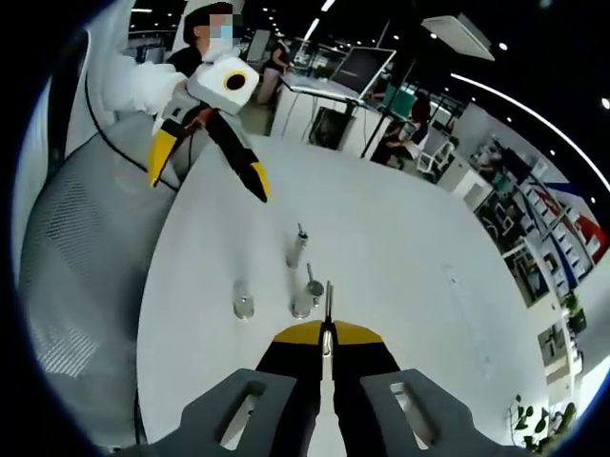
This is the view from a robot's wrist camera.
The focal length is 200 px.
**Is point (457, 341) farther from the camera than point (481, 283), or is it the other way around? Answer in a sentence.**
Point (481, 283) is more distant.

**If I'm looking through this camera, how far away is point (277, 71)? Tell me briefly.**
Close to 230.8 cm.

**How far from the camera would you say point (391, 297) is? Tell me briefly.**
Roughly 30.8 cm.

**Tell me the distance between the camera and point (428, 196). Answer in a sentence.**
Its depth is about 67.5 cm.

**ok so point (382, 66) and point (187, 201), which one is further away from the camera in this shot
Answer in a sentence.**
The farther one is point (382, 66).

